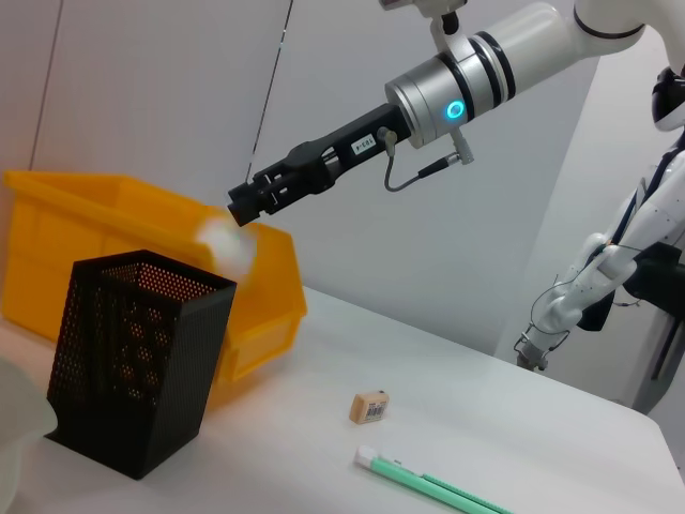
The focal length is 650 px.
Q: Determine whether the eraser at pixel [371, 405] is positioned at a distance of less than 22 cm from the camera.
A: no
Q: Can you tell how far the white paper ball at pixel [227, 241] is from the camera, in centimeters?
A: ~55.0 cm
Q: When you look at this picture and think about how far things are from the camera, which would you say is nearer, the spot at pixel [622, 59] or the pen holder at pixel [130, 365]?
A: the pen holder at pixel [130, 365]
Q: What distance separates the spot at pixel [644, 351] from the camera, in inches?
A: ~80.3 in
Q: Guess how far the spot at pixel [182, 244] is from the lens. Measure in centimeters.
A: ~44.6 cm
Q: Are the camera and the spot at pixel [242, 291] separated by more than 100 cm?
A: no
